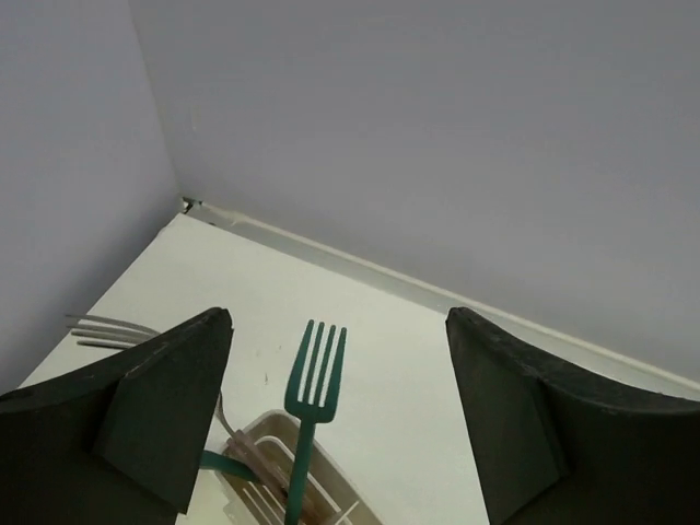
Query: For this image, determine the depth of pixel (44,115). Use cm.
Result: 32.4
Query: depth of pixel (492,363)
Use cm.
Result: 10.4
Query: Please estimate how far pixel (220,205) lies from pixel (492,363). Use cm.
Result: 46.3
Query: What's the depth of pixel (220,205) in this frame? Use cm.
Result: 51.3
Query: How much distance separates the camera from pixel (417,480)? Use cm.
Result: 34.1
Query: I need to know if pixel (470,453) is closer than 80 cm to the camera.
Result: Yep
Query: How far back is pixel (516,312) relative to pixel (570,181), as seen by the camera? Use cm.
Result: 13.0
